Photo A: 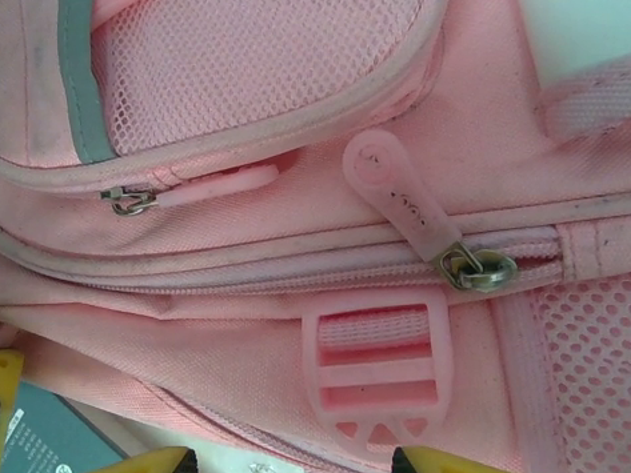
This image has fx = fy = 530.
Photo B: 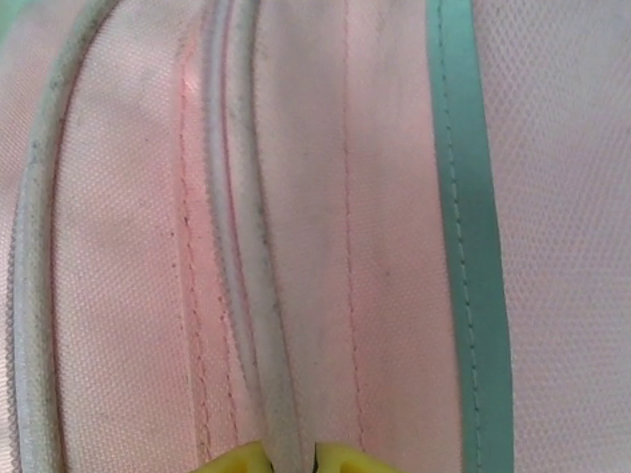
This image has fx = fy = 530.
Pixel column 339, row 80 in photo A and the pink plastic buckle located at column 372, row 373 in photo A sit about 6.4 cm from each other.
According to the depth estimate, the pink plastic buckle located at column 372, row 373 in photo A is 11.8 cm from the camera.
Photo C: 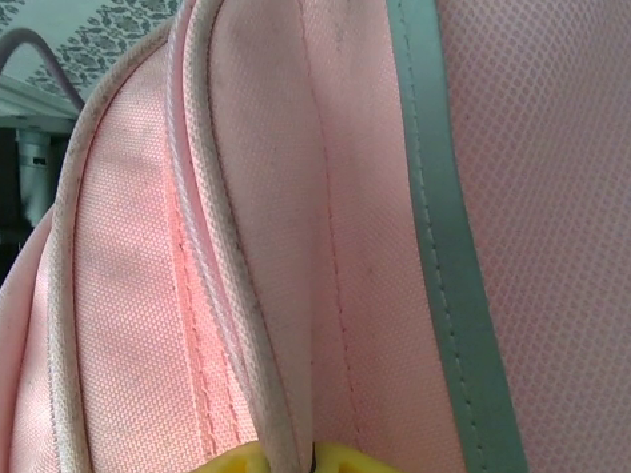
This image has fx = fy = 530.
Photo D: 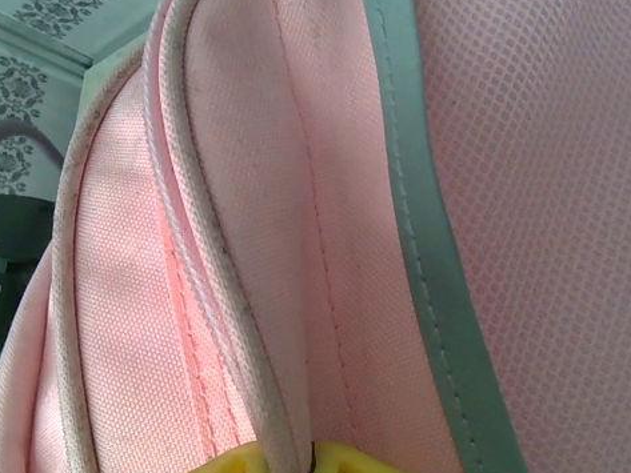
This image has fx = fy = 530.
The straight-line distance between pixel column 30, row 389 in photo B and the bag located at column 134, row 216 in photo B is 3.8 cm.
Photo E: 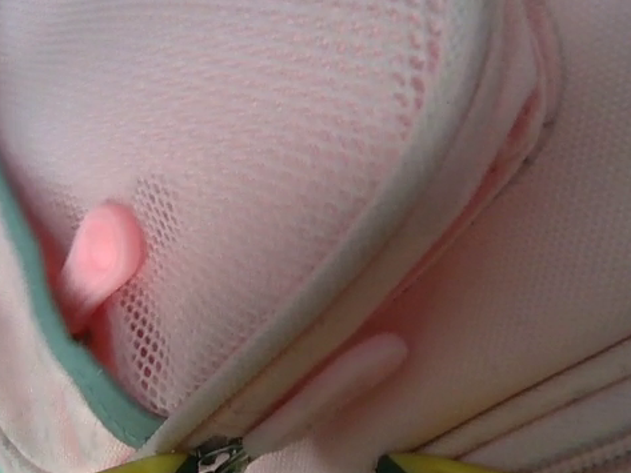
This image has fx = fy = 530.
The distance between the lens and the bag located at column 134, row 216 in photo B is 10.3 cm.
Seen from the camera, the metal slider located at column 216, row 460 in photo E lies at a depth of 8.8 cm.
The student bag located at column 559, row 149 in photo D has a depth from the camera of 11.6 cm.
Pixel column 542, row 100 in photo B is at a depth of 10.9 cm.
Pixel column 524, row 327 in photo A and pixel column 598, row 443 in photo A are 2.8 cm apart.
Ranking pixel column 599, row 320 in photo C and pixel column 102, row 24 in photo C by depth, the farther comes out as pixel column 102, row 24 in photo C.
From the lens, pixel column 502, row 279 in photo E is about 7.9 cm away.
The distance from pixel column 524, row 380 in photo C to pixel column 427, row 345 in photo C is 2.2 cm.
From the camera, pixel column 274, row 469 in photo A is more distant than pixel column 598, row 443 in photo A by 5.9 cm.
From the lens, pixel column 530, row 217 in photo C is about 11.2 cm away.
